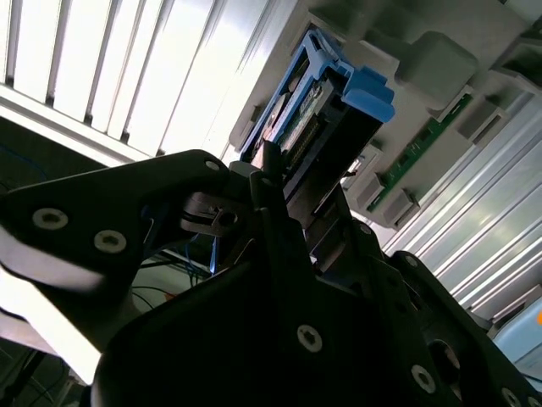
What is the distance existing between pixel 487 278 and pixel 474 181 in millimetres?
146

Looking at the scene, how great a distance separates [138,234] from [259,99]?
26.0cm

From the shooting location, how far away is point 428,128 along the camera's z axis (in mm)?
306

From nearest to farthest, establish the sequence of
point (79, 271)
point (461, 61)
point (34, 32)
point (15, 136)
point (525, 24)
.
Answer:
point (79, 271) < point (461, 61) < point (525, 24) < point (34, 32) < point (15, 136)

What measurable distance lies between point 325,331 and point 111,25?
1.074ft

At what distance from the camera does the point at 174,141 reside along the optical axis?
35.0cm

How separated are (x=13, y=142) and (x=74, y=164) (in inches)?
9.38

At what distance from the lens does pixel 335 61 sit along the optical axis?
144 millimetres

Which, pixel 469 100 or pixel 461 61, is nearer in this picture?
pixel 461 61

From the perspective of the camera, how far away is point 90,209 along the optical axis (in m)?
0.074

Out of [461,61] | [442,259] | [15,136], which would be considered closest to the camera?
[461,61]

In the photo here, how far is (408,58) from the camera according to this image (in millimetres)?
167

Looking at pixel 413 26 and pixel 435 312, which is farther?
pixel 413 26

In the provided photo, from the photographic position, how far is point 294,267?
0.270ft

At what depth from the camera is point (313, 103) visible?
14.3 cm

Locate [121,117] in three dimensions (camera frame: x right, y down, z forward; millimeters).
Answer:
(-151, -86, 340)

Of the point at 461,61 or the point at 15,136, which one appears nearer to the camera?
the point at 461,61

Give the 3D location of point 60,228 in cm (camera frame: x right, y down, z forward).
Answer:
(-4.2, 0.5, 6.7)

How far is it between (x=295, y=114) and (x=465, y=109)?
0.219 m

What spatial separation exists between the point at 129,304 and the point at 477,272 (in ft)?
1.468

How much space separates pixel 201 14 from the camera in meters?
0.285

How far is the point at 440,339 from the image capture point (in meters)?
0.098

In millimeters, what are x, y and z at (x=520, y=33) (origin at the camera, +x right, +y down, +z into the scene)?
(203, -136, 269)
